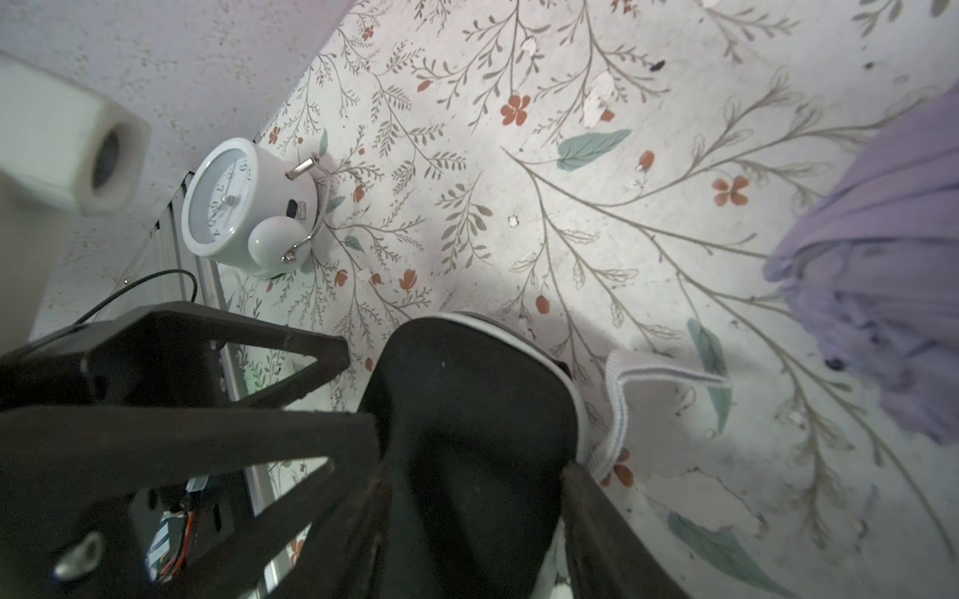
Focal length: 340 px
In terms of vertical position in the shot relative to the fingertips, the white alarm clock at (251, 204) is further up.
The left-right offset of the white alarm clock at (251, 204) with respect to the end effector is 14.2 centimetres to the left.
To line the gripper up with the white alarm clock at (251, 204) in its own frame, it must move 4.0 centimetres up.
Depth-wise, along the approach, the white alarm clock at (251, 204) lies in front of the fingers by 14.7 centimetres.
